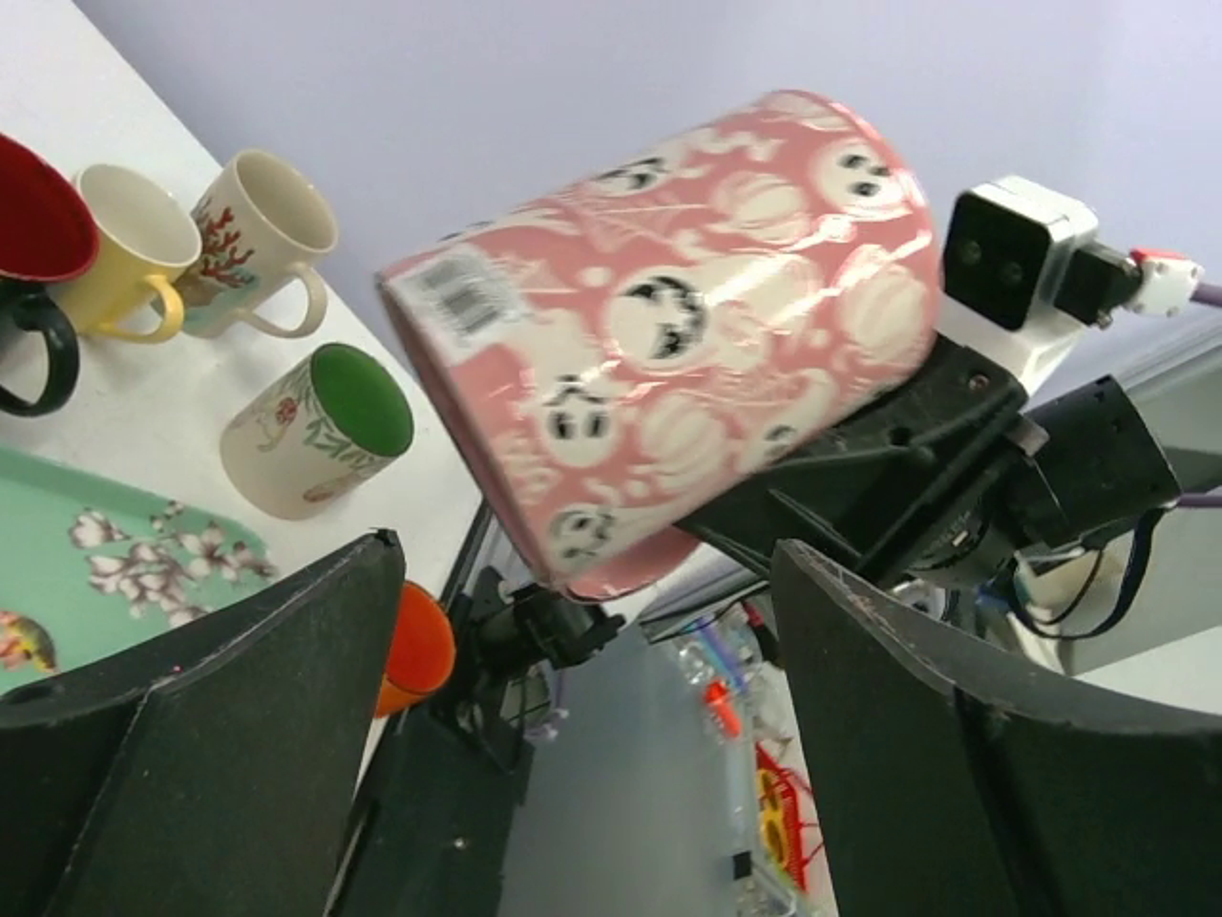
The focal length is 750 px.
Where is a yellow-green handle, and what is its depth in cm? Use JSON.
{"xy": [172, 304], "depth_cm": 48.4}
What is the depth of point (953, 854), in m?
0.070
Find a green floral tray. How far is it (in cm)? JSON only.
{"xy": [111, 564], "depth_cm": 46.0}
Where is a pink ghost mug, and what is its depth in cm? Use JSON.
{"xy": [625, 342], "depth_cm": 15.2}
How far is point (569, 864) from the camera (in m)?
0.679
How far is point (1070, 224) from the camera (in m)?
0.240
